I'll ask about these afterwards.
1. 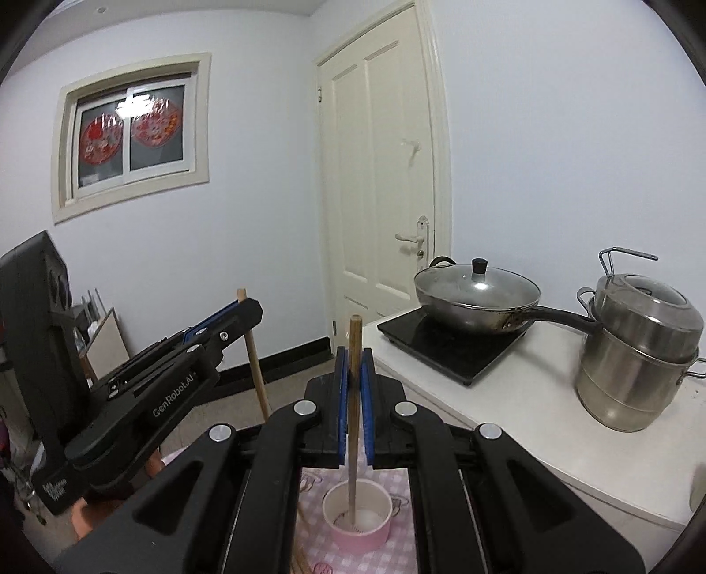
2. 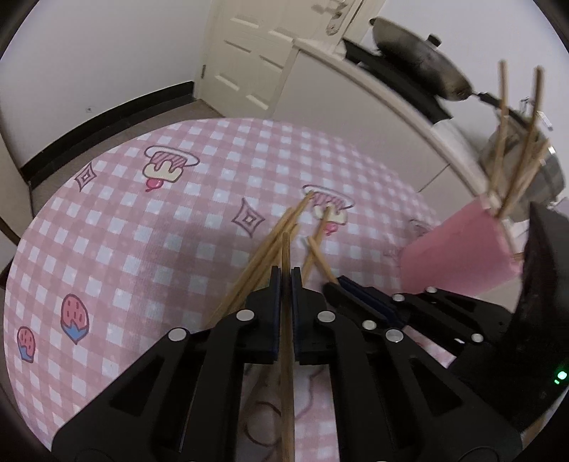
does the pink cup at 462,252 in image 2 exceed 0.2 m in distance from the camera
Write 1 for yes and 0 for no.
0

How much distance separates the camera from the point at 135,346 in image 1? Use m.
1.24

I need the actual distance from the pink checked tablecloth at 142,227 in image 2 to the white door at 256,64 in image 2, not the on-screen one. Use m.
1.16

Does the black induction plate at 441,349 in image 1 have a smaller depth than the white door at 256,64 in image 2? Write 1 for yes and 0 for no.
1

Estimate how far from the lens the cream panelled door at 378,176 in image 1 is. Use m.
1.15

